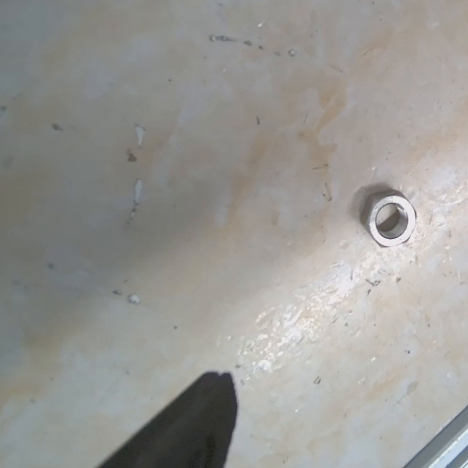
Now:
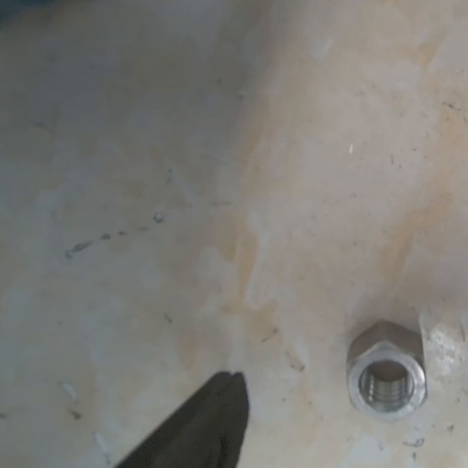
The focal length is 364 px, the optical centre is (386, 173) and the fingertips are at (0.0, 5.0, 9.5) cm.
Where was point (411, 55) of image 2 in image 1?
out of view
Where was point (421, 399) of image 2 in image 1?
[394, 251]
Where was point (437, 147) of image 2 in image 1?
[461, 108]
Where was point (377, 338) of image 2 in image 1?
[393, 194]
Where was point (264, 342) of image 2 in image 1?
[314, 170]
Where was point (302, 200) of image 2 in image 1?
[382, 95]
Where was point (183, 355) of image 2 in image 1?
[253, 152]
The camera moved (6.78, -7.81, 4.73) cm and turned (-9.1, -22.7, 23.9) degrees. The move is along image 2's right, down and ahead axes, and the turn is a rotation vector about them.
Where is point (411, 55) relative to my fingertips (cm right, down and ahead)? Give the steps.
In image 1: out of view, so can't triangulate
Depth ~ 10.0 cm
Right of the camera ~ 0.7 cm
Down from the camera ~ -3.0 cm
From the fingertips = (right, down, depth) - fingertips = (0.7, -3.0, 10.0) - (0.0, 5.0, 9.5) = (0.7, -8.0, 0.5) cm
Would the fingertips close on that exact spot? no
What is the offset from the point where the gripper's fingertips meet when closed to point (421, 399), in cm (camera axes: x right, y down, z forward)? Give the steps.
In image 1: (394, 251)
Lens distortion: small
With the camera's turn undone = (394, 251) rotated by (9.1, 22.7, -23.9) degrees = (565, 155)
Shift in y = 155 - 399 = -244 px
Pixels from centre = 155 - 173 = -18 px
Depth = (focal length * move down - pixels from centre * move ahead) / shift = (364 * (-7.81) - (-18) * 4.73) / (-244) = (-2842.84 - (-85.14)) / (-244) = -2757.7 / (-244) = 11.3 cm
Right of the camera ~ 1.1 cm
Down from the camera ~ 6.5 cm
From the fingertips = (right, down, depth) - fingertips = (1.1, 6.5, 11.3) - (0.0, 5.0, 9.5) = (1.1, 1.5, 1.8) cm
Would the fingertips close on that exact spot? no
